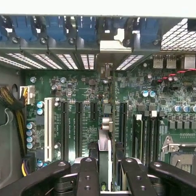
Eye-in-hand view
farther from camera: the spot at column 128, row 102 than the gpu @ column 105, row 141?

yes

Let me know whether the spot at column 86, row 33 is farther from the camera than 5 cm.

yes

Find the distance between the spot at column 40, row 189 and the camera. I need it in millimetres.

approximately 83 mm

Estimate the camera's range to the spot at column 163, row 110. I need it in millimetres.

approximately 212 mm

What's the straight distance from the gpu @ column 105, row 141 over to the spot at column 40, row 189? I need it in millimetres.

approximately 69 mm

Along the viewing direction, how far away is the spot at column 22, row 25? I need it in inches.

approximately 3.9 in

